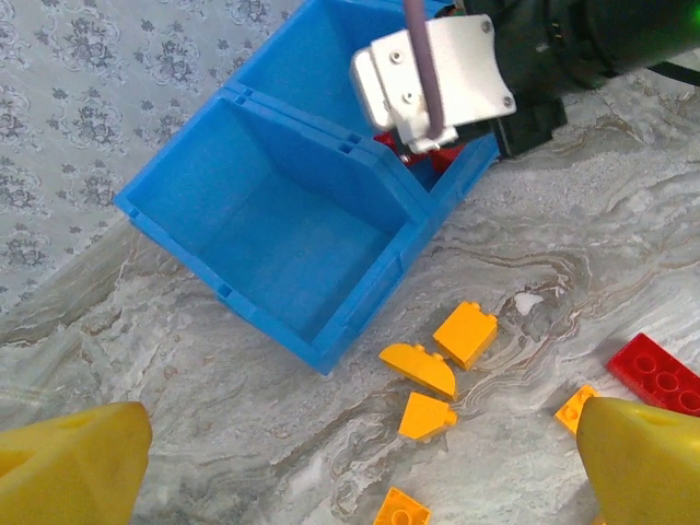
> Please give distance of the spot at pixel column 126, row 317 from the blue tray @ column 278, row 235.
Best guess: 19.5 cm.
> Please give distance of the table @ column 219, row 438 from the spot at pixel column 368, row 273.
Best guess: 20.0 cm.
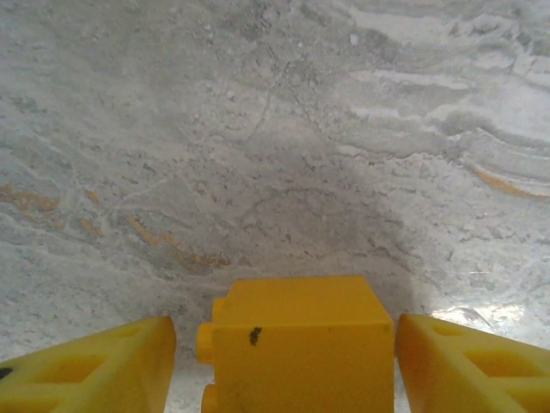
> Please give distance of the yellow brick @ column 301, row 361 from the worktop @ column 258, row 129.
Best guess: 6.2 cm.
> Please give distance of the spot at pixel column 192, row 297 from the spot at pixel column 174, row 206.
Best guess: 2.8 cm.
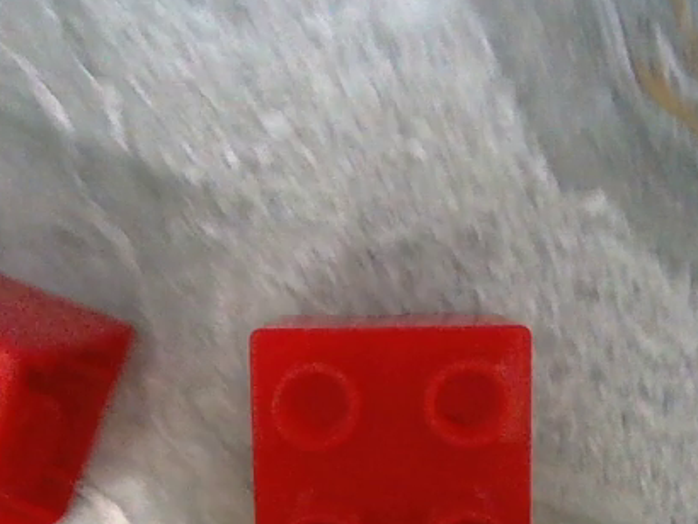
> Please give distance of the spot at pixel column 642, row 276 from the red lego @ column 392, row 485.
Best guess: 5.0 cm.
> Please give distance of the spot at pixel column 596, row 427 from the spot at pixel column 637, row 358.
Best guess: 1.2 cm.
